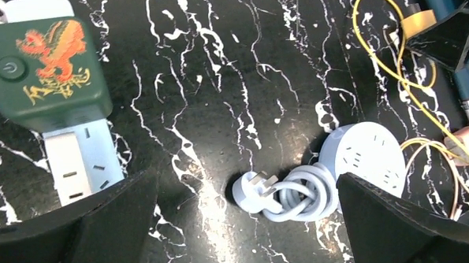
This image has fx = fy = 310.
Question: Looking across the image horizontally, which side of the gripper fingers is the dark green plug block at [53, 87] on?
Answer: Left.

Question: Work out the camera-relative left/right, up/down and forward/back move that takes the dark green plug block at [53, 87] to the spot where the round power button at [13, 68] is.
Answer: 1.7 centimeters left / 0.9 centimeters up / 0.8 centimeters back.

